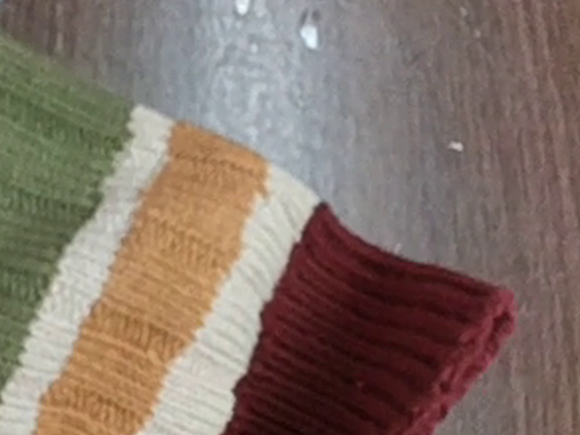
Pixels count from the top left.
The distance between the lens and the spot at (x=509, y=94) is 5.3 inches.
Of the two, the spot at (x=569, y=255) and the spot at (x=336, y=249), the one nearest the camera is the spot at (x=336, y=249).
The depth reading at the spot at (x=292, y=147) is 4.3 inches.
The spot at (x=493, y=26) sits 5.3 inches from the camera.
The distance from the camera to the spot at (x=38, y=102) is 3.4 inches.
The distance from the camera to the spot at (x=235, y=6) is 4.2 inches.
